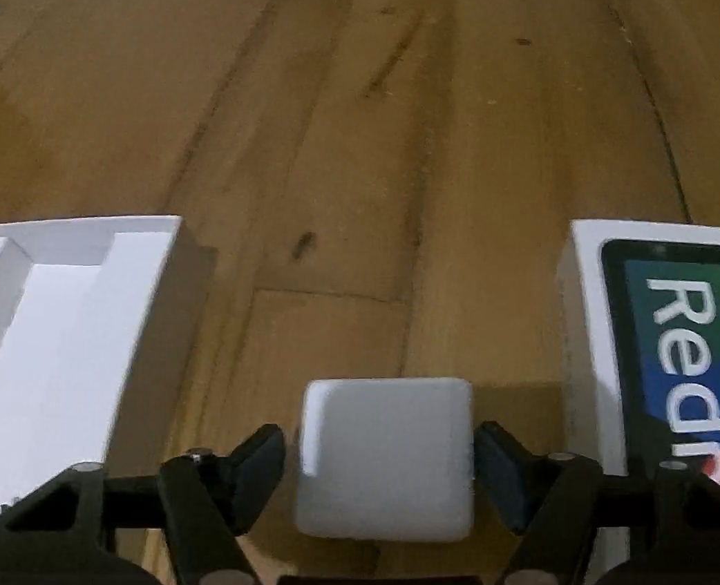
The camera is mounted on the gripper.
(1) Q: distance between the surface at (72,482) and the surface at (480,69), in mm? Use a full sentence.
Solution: From the surface at (72,482) to the surface at (480,69) it is 289 millimetres.
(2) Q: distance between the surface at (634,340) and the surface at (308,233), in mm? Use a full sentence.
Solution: From the surface at (634,340) to the surface at (308,233) it is 144 millimetres.
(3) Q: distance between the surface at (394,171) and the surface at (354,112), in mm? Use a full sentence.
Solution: From the surface at (394,171) to the surface at (354,112) it is 52 millimetres.
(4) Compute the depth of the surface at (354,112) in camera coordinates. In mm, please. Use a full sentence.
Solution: The distance between the lens and the surface at (354,112) is 270 millimetres.
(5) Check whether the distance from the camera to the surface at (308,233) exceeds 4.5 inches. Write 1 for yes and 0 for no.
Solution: 1
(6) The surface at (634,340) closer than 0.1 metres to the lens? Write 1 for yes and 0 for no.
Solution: 0
